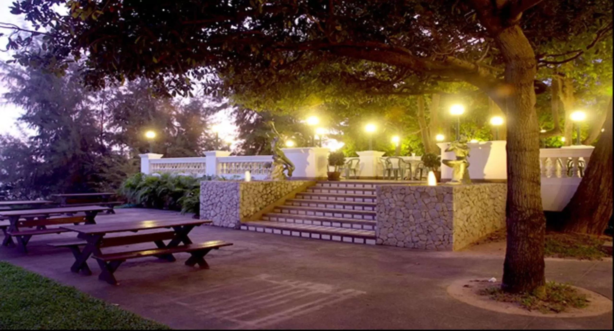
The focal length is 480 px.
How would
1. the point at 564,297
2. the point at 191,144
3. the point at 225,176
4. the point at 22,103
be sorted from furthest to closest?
the point at 191,144 → the point at 22,103 → the point at 225,176 → the point at 564,297

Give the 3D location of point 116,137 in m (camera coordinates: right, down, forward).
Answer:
(-11.30, -1.68, 28.31)

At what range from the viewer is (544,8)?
8.94 m

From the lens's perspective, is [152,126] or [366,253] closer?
[366,253]

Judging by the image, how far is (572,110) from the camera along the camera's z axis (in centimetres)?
1970

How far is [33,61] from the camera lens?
7895mm

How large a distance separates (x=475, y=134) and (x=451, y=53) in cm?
2202

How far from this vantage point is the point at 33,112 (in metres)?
25.6

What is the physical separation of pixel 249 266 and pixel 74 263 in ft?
9.04

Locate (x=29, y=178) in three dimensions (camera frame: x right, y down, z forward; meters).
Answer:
(-14.73, 0.67, 25.34)

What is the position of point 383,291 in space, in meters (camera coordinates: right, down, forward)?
(1.01, 1.66, 6.29)

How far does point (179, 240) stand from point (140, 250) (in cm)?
118

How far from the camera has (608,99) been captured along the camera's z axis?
55.1 feet

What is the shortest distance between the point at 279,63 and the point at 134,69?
280cm

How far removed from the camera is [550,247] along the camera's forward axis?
930cm

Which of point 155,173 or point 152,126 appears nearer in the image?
point 155,173

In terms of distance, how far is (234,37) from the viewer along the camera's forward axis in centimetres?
792

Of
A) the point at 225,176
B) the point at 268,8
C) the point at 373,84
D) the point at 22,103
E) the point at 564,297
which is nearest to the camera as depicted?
the point at 564,297

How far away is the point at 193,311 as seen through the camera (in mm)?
5324

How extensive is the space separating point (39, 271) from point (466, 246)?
8.04 metres

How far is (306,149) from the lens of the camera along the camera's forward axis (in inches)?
652

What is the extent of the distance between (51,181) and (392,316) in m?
25.9

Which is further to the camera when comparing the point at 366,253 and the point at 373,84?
the point at 373,84
